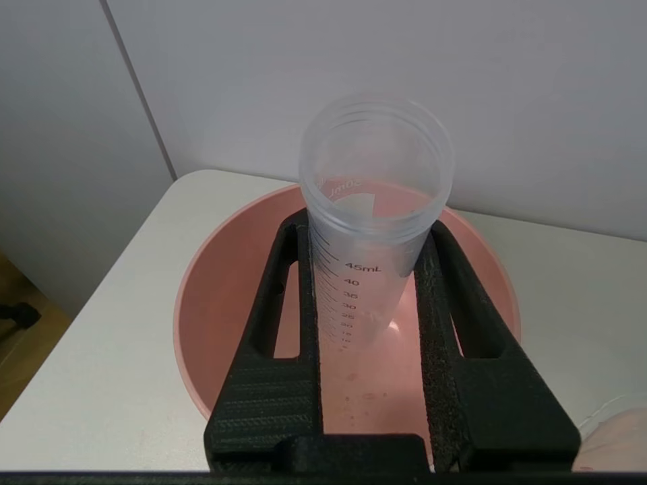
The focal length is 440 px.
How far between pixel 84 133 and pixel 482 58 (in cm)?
32.3

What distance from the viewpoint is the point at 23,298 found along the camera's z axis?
1193mm

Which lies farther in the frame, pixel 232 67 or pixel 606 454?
pixel 232 67

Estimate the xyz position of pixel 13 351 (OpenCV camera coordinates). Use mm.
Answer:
(-781, 276, 1091)

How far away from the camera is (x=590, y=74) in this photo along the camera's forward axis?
22.8 cm

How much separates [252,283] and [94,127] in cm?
22.5

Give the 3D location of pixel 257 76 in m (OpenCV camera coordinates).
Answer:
(-0.043, -0.109, 0.283)

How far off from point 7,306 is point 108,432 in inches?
42.88

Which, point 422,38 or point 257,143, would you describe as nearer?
point 422,38

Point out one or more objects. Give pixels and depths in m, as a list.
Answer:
- pink bowl (221, 302): 0.224 m

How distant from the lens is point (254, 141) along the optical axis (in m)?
0.329

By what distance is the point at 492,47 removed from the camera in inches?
9.11

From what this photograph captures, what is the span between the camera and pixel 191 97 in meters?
0.311

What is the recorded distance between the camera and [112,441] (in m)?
0.237

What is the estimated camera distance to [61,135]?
0.381 metres

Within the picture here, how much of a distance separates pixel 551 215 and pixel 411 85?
0.469 ft

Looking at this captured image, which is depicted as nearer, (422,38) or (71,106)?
(422,38)

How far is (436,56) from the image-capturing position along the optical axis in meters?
0.244
